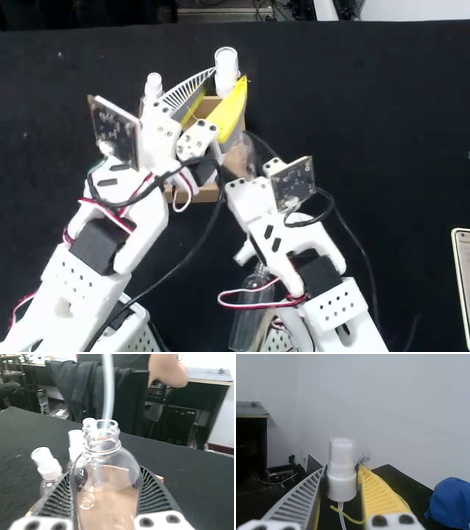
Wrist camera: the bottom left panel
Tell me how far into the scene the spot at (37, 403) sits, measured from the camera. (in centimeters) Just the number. 190.4
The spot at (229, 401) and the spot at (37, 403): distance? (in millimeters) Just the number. 1917
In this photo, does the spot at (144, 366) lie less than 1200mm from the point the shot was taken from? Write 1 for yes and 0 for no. 1
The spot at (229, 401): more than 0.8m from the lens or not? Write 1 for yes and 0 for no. 1
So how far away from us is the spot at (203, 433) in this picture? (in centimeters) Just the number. 166.2
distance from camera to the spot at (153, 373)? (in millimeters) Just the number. 781
